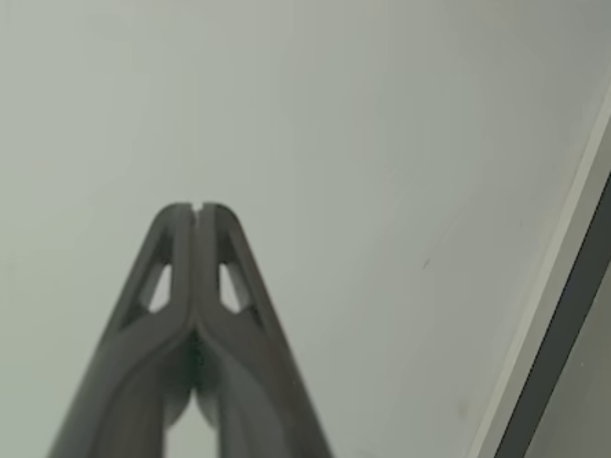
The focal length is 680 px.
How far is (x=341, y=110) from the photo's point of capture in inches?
23.65

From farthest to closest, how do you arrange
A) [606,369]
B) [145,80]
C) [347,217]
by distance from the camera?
[606,369] > [347,217] > [145,80]

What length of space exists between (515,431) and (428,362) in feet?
0.519

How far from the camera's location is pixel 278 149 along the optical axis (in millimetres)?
607

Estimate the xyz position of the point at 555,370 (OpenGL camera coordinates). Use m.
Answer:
(0.268, -0.154, -0.797)

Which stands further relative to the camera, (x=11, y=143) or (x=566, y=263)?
(x=566, y=263)

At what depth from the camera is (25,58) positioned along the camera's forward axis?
0.525 m

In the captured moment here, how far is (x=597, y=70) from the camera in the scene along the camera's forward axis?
63.0 cm

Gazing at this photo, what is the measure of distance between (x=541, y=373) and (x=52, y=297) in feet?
1.752

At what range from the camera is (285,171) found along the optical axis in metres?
0.619

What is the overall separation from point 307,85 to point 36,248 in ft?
0.967

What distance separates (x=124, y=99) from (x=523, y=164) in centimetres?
37.5

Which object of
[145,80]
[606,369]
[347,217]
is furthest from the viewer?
[606,369]

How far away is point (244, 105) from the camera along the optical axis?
58.1 cm

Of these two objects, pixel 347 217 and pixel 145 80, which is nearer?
pixel 145 80

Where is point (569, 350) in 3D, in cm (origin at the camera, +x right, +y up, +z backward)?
(27.9, -12.9, -78.4)

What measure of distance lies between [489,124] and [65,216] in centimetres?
39.7

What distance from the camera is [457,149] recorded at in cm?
64.1

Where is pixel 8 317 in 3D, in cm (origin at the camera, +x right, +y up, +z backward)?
(-29.7, -8.9, -64.3)

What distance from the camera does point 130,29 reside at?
530 mm

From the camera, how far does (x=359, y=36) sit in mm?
571

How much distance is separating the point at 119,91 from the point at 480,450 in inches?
23.30
